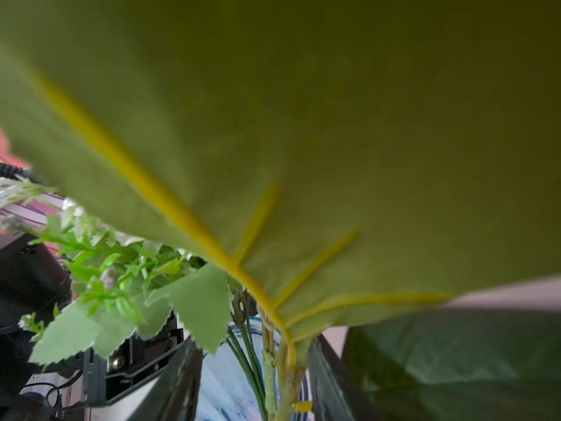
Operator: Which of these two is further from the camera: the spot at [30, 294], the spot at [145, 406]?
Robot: Probably the spot at [30, 294].
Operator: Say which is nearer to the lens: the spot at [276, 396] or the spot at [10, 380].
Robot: I'd say the spot at [276, 396].
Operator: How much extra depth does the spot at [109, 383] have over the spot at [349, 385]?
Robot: by 68 mm
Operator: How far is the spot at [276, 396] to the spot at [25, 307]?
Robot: Close to 200 mm.
